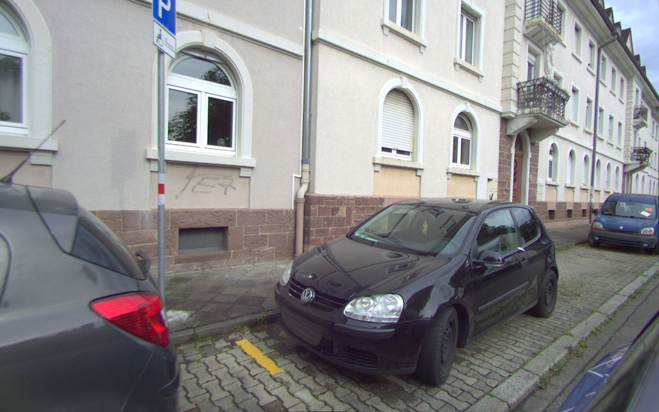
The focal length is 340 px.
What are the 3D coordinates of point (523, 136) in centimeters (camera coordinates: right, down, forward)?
(758, -242, 1304)

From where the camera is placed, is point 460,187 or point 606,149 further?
point 606,149

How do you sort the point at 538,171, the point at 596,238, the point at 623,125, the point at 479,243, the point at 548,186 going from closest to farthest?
1. the point at 479,243
2. the point at 596,238
3. the point at 538,171
4. the point at 548,186
5. the point at 623,125

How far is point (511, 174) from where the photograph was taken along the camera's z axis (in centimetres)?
1204

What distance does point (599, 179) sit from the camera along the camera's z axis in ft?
67.2

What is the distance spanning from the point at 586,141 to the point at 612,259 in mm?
11786

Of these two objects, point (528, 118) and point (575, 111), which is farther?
point (575, 111)

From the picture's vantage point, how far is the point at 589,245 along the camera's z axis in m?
10.9

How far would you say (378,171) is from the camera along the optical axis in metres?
7.75

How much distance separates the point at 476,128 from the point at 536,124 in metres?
4.01

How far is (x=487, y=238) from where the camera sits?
401 cm

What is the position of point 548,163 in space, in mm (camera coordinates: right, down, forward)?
(9526, -1568, 14502)

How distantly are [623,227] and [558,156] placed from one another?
20.2 ft

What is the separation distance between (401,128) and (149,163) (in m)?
5.71

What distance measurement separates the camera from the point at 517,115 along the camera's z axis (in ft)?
38.0

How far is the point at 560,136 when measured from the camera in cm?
1538

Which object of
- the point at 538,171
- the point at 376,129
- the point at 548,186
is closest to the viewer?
the point at 376,129

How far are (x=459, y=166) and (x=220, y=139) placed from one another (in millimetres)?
6849

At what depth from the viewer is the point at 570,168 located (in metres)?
16.8

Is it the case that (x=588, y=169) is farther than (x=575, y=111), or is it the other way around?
(x=588, y=169)

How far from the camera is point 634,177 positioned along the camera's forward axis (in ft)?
87.0

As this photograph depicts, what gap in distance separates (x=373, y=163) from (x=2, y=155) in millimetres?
6031

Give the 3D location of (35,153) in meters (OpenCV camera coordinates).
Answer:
(-3.49, -0.57, 4.11)
